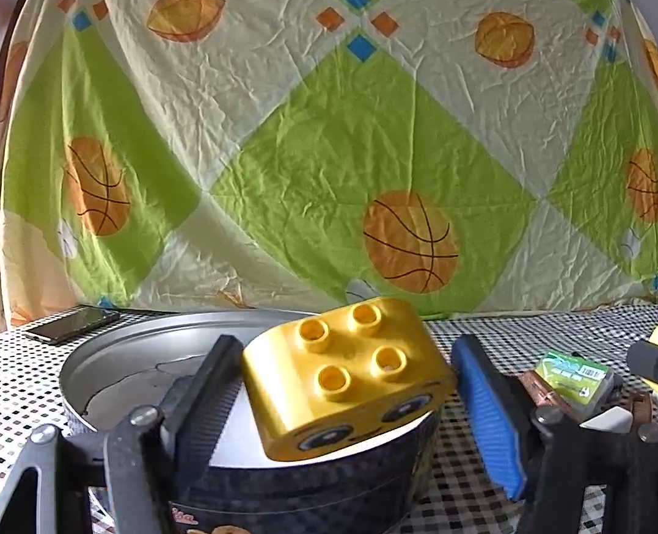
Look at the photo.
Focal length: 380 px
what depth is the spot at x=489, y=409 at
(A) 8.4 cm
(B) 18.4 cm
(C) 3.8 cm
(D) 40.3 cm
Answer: A
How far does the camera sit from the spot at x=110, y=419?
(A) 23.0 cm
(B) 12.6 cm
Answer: A
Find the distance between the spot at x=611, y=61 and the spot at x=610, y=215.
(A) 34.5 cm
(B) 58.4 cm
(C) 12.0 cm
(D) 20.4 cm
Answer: A
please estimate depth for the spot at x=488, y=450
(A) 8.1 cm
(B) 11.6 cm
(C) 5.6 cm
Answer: A
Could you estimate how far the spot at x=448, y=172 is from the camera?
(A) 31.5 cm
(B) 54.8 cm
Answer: B
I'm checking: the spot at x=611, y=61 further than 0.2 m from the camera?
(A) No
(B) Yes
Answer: B
